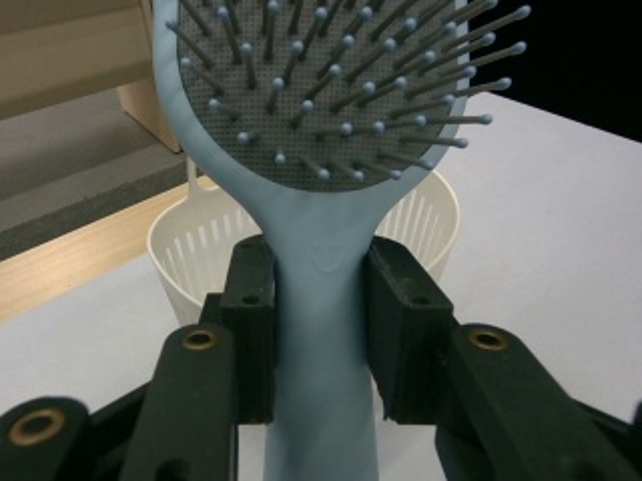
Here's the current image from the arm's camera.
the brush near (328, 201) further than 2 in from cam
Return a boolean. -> True
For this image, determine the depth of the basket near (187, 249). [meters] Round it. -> 0.24 m.
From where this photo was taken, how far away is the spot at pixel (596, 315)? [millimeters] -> 320 mm.
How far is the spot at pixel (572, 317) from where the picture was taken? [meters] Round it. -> 0.32 m.
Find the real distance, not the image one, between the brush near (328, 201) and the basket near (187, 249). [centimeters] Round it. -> 17 cm.
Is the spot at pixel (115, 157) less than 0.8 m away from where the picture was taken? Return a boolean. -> False
